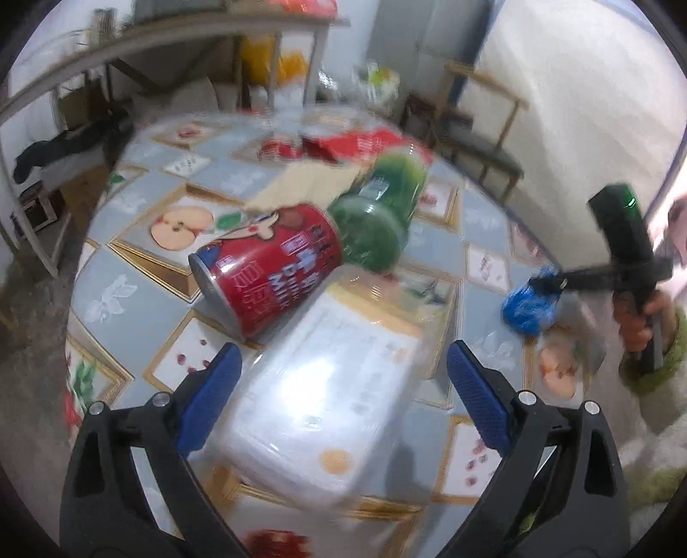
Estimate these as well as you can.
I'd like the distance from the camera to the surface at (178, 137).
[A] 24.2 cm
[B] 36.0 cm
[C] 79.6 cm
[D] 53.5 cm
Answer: B
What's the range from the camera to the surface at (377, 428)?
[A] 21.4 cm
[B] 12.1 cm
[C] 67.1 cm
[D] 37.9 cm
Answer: B
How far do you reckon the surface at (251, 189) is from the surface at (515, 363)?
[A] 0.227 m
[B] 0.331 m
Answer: B
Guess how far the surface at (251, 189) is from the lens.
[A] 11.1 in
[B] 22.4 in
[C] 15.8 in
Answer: A
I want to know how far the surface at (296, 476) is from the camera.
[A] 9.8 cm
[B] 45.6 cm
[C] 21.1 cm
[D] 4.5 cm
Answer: A
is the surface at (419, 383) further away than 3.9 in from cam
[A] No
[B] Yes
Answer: B
